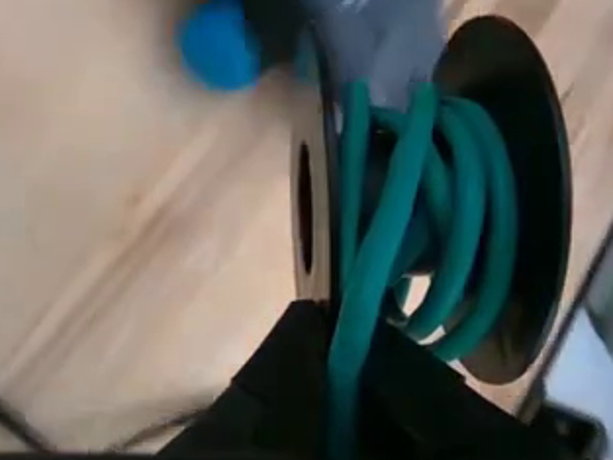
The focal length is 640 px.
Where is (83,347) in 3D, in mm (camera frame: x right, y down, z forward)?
(-77, 40, 212)

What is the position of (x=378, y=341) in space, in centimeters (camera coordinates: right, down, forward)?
(0.9, 1.5, 8.6)

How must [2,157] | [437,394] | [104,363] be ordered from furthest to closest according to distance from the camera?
[104,363], [2,157], [437,394]

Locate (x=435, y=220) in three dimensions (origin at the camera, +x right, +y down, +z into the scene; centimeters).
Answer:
(2.1, -0.2, 10.6)

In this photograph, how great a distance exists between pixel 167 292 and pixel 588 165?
0.358 metres

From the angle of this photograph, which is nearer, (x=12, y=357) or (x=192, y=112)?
(x=12, y=357)

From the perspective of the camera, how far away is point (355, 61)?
231 millimetres

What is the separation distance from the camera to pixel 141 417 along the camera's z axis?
0.235m

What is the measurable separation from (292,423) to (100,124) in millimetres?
165

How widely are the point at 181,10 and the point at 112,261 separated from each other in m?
0.091

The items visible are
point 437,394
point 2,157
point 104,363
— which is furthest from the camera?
point 104,363

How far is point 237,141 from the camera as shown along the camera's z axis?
0.808 ft

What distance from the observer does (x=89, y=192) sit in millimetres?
205

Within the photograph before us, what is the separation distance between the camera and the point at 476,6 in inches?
13.56

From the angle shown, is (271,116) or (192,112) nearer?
(192,112)

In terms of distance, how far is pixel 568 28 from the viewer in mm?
422

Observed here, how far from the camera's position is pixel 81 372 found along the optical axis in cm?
21.3

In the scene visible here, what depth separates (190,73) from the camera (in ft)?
0.739

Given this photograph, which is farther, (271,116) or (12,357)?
(271,116)

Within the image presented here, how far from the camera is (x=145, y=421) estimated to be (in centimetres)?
23.6

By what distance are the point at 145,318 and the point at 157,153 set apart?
0.060 m

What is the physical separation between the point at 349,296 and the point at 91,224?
14.7 cm
